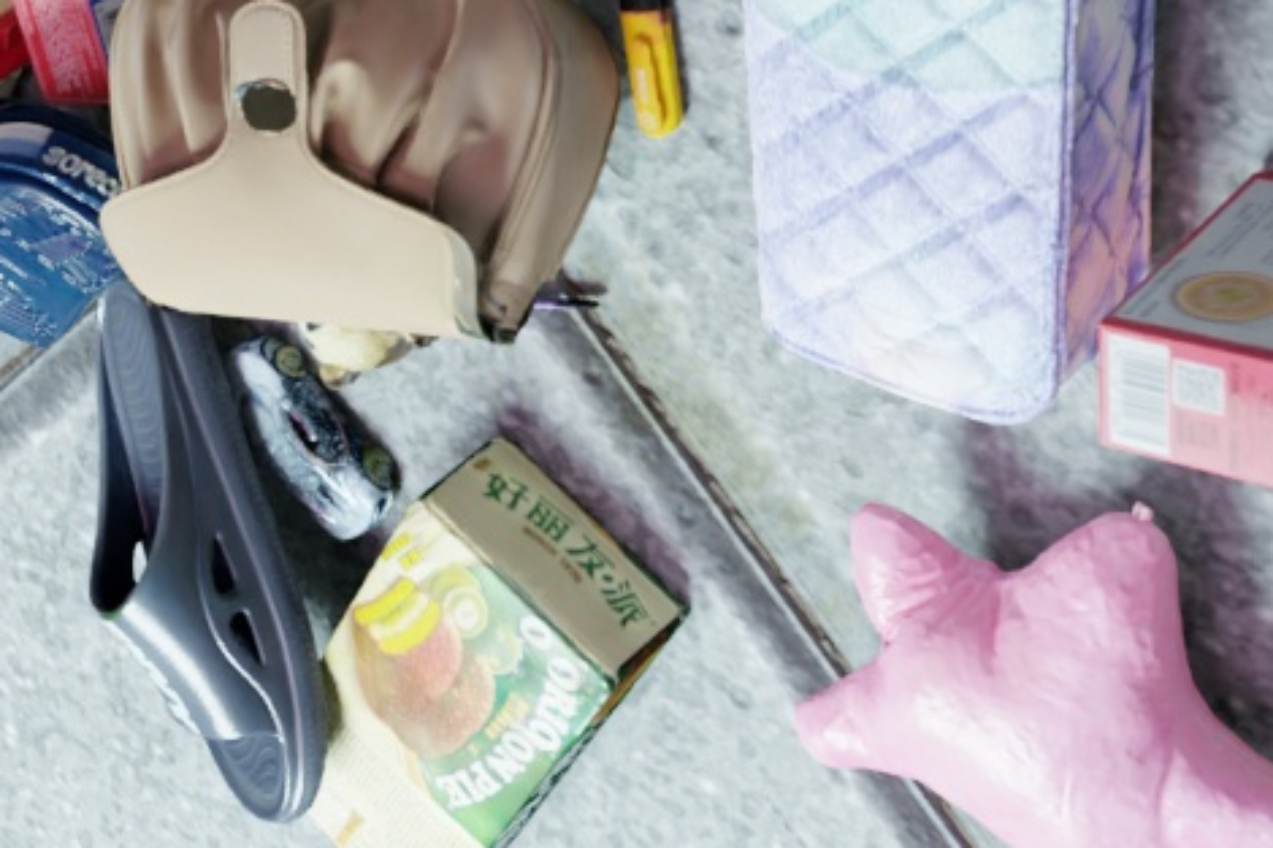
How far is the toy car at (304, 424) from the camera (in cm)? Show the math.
Edges: (238, 340), (382, 526)
Actual size parallel to the image plane ≈ 10.7 cm
Apparent size = √((382 - 238)² + (526 - 340)²) = 235 px
Focal length ≈ 2490 px
Depth = focal length · actual size / apparent size = 2490 · 10.7 / 235 = 113.4 cm
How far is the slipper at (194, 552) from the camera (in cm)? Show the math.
Edges: (111, 286), (284, 822)
Actual size parallel to the image plane ≈ 26.0 cm
Apparent size = √((284 - 111)² + (822 - 286)²) = 563 px
Depth = focal length · actual size / apparent size = 2490 · 26.0 / 563 = 115.0 cm
